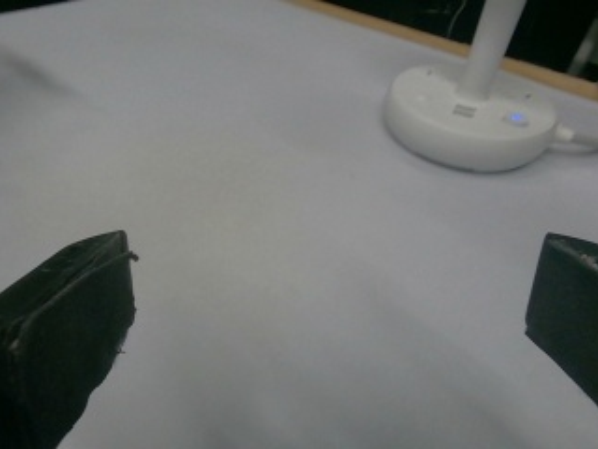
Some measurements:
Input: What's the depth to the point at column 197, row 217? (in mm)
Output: It's roughly 232 millimeters from the lens.
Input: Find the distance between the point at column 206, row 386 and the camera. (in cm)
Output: Maybe 16.1 centimeters.
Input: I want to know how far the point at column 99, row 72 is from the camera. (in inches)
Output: It's 14.2 inches away.
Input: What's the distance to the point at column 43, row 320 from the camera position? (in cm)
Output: Looks like 5.9 centimeters.
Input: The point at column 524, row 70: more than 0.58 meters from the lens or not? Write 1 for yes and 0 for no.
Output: 0
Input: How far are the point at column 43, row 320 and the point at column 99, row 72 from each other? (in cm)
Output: Roughly 36.7 centimeters.
